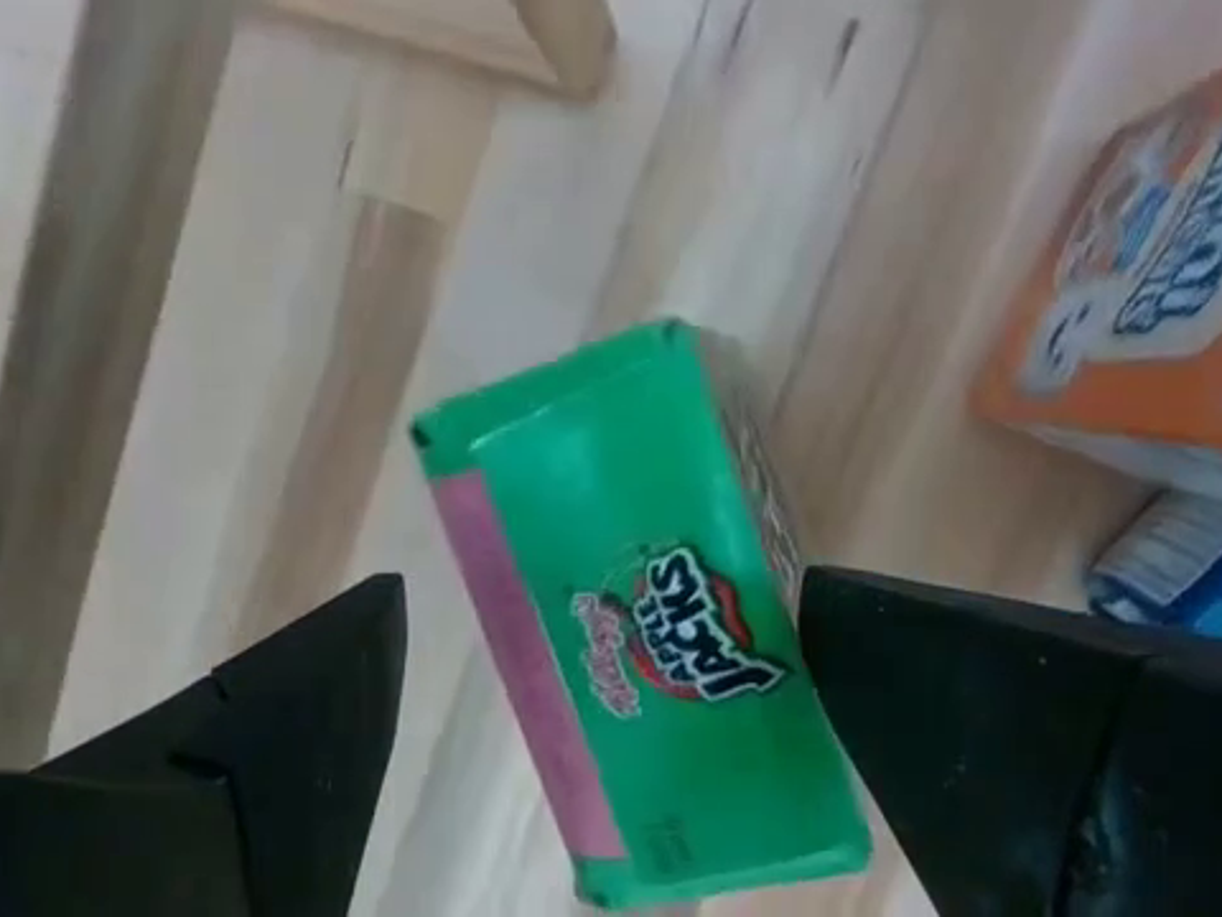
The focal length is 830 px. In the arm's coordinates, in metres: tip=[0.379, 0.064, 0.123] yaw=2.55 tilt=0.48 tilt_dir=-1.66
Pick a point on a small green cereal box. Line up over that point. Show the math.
Small green cereal box: at (632, 610)
Spot straight below the gripper: (601, 609)
Error right in the image: about 0.004 m
Error up in the image: about 0.001 m
Image right, in the arm's axes = (cos(yaw), sin(yaw)) = (cos(2.55), sin(2.55)) = (-0.830, 0.558)
Image up, in the arm's axes = (-sin(yaw), cos(yaw)) = (-0.558, -0.830)
Move = error right * image right + error up * image up = 0.004 * (-0.830, 0.558) + 0.001 * (-0.558, -0.830) = (-0.004, 0.001) m
Target = tip + move = (0.379, 0.064) + (-0.004, 0.001) = (0.375, 0.065) m
Distance to move = sqrt((-0.004)^2 + 0.001^2) = 0.004 m
Already lined up (within 0.02 m)? 0.004 < 0.02, so yes
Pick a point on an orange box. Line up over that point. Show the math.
Orange box: at (1179, 255)
Spot straight below the gripper: (601, 609)
Error right in the image: about 0.087 m
Error up in the image: about 0.054 m
Image right, in the arm's axes = (cos(yaw), sin(yaw)) = (cos(2.55), sin(2.55)) = (-0.830, 0.558)
Image up, in the arm's axes = (-sin(yaw), cos(yaw)) = (-0.558, -0.830)
Move = error right * image right + error up * image up = 0.087 * (-0.830, 0.558) + 0.054 * (-0.558, -0.830) = (-0.102, 0.004) m
Target = tip + move = (0.379, 0.064) + (-0.102, 0.004) = (0.277, 0.068) m
Distance to move = sqrt((-0.102)^2 + 0.004^2) = 0.102 m
Already lined up (within 0.02 m)? 0.102 >= 0.02, so no
